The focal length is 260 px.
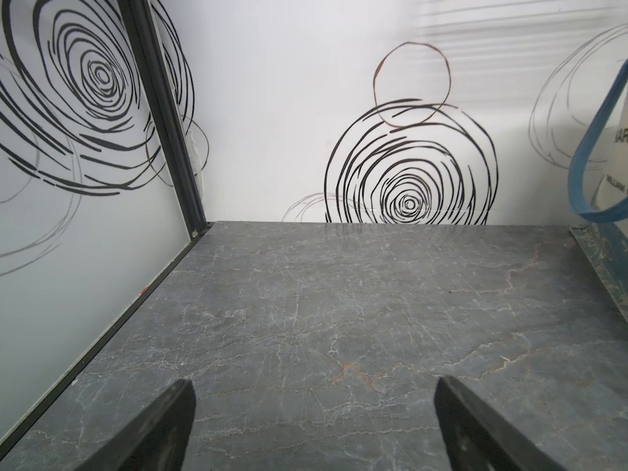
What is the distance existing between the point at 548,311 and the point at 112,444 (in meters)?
0.392

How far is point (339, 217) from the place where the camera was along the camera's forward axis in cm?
54.0

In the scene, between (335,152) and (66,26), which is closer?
(66,26)

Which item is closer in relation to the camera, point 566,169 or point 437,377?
point 437,377

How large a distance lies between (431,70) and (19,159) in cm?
54.3

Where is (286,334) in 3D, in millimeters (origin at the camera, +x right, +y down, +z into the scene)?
(-30, 101, 286)

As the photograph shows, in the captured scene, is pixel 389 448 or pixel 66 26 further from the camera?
pixel 66 26

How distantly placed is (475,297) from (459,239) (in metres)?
0.136

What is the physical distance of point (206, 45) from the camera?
0.448 metres

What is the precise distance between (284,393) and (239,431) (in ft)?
0.144

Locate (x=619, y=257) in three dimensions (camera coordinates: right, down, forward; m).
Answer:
(0.365, 0.024, 0.314)

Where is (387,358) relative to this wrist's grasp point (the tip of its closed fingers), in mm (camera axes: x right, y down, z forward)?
(72, 62, 162)

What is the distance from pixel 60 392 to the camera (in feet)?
0.853

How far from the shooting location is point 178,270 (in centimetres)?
39.2

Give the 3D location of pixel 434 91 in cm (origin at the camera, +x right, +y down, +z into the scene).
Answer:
(19.7, -22.2, 43.5)

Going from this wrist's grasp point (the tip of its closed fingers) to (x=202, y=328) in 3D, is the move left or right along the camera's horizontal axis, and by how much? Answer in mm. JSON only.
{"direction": "left", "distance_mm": 127}

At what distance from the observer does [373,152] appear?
48.8 centimetres

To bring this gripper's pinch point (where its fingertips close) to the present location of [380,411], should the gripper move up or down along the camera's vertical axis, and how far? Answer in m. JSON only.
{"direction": "down", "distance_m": 0.085}

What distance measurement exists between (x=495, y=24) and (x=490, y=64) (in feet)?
0.153

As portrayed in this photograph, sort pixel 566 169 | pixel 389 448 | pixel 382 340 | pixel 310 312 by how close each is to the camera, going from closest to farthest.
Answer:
pixel 389 448
pixel 382 340
pixel 310 312
pixel 566 169

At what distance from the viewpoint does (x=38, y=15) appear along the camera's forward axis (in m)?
0.288

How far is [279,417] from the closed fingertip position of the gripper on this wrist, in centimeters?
15.3

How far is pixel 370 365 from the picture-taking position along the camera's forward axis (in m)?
0.252

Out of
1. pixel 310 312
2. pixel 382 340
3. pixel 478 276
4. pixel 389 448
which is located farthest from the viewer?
pixel 478 276

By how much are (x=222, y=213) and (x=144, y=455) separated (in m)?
0.534

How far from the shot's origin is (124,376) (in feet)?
0.827

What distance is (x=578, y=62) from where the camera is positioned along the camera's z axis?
39.5cm
